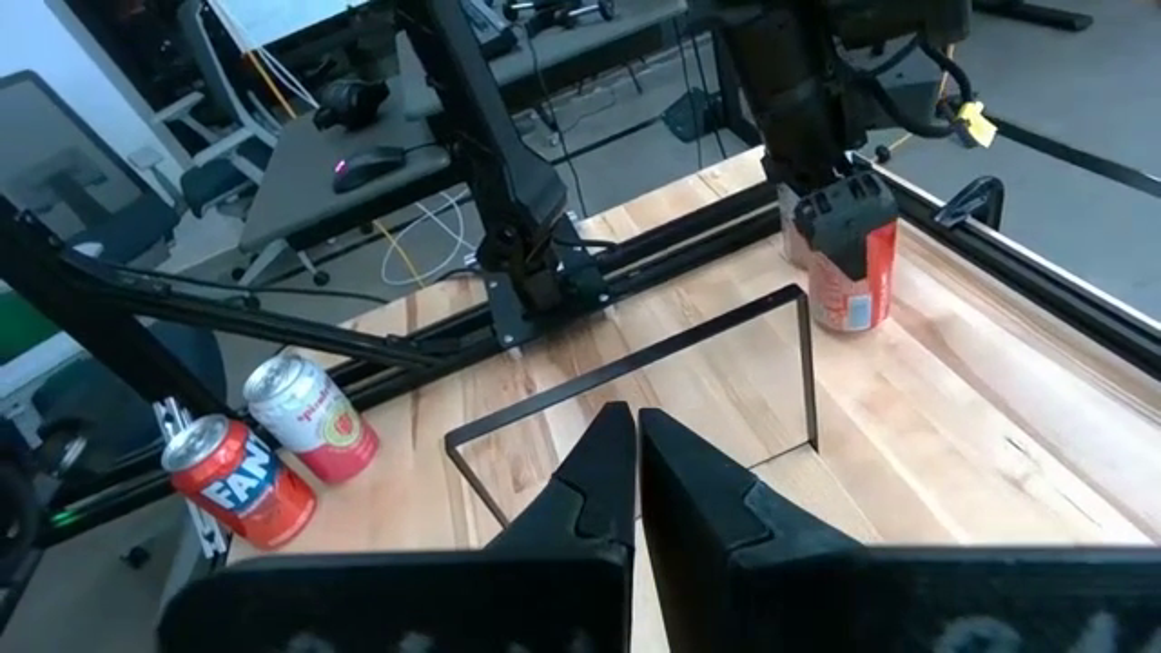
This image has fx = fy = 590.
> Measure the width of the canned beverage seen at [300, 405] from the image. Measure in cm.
6.4 centimetres
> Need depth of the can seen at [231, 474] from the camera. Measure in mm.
460 millimetres
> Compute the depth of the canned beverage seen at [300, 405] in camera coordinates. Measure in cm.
49.1 centimetres
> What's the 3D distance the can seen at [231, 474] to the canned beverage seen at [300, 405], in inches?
2.8 inches
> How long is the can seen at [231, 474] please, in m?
0.127 metres
